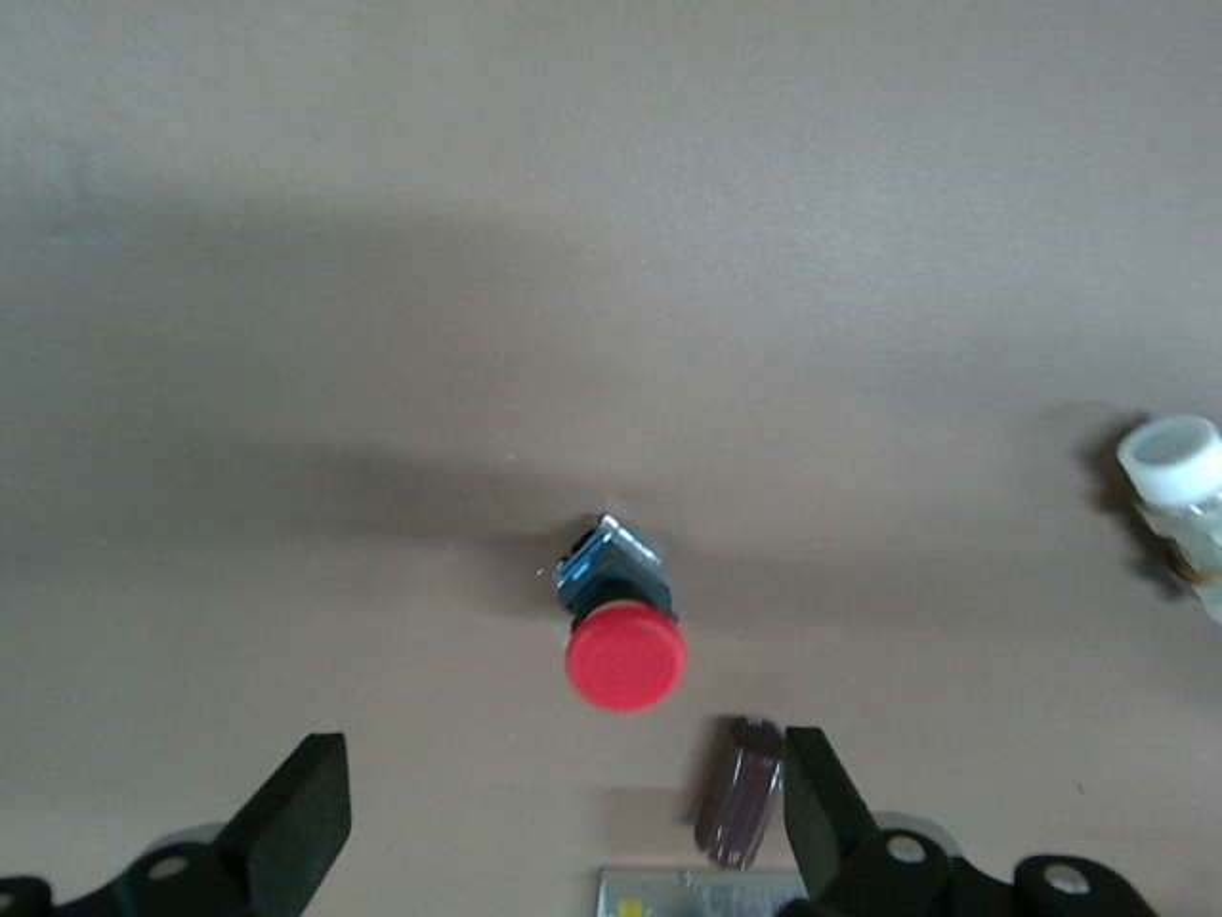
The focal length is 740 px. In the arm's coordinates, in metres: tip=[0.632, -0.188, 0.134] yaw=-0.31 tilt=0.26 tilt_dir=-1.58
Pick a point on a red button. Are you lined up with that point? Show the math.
Red button: at (625, 658)
Going straight down, the gripper lands at: (563, 512)
Error right in the image ≈ 0.017 m
Error up in the image ≈ -0.019 m
Image right, in the arm's axes = (cos(yaw), sin(yaw)) = (cos(-0.31), sin(-0.31)) = (0.952, -0.305)
Image up, in the arm's axes = (-sin(yaw), cos(yaw)) = (0.305, 0.952)
Move = error right · image right + error up · image up = 0.017 · (0.952, -0.305) + (-0.019) · (0.305, 0.952) = (0.010, -0.023) m
New position = tip + move = (0.632, -0.188) + (0.010, -0.023) = (0.642, -0.211) m
Distance to move = √(0.010² + (-0.023)²) = 0.025 m
Lined up (within 0.02 m)? 0.025 ≥ 0.02, so no
